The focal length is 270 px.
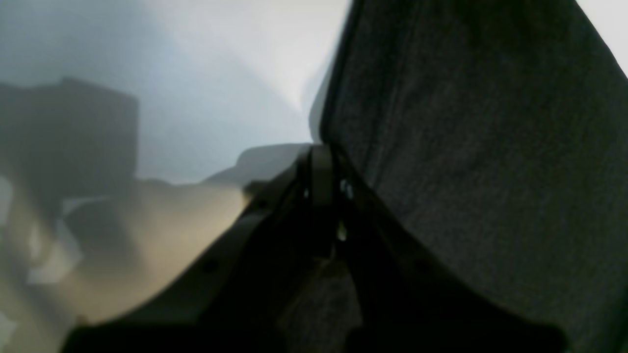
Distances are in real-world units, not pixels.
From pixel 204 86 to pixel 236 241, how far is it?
6.9cm

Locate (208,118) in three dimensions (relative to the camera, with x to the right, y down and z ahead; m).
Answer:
(-0.045, -0.025, 0.108)

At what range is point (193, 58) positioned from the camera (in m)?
0.10

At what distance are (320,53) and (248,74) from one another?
31mm

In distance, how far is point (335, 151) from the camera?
11.2 cm

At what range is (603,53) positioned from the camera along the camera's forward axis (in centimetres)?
14.9

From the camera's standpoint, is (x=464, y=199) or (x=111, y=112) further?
(x=464, y=199)

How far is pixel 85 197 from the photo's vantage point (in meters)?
0.10

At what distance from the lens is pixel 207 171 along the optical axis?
0.11 meters

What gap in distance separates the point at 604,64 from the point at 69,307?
297mm

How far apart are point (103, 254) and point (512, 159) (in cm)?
20.6

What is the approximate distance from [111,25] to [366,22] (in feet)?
0.32

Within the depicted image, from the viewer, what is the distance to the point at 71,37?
0.10m

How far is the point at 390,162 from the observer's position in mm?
127

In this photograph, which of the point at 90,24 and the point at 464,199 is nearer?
the point at 90,24

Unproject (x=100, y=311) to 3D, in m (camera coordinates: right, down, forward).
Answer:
(-0.094, 0.056, 0.112)

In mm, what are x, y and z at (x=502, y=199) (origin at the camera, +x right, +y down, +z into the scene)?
(104, 12, 151)

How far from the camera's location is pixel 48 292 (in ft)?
0.35

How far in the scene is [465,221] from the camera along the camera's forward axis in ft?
0.49

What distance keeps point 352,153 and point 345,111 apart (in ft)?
0.06

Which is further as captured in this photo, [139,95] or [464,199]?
[464,199]
